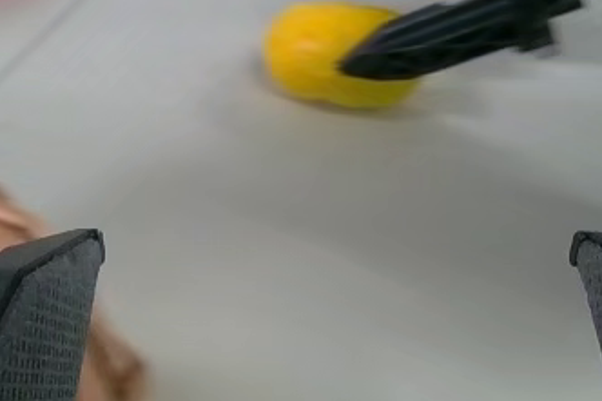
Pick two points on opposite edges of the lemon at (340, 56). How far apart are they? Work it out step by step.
Actual span ≈ 4.7 cm
Endpoints: (340, 2), (340, 106)
Span in pixels = 106 - 2 = 104 px
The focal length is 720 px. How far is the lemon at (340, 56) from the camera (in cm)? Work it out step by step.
Distance from the camera = focal length × actual span / span in pixels = 720 × 4.7 / 104 = 32.5 cm
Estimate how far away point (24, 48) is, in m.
0.38
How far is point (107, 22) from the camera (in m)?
0.39
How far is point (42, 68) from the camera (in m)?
0.37
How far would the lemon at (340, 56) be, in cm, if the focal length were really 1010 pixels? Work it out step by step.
Distance from the camera = focal length × actual span / span in pixels = 1010 × 4.7 / 104 = 45.6 cm
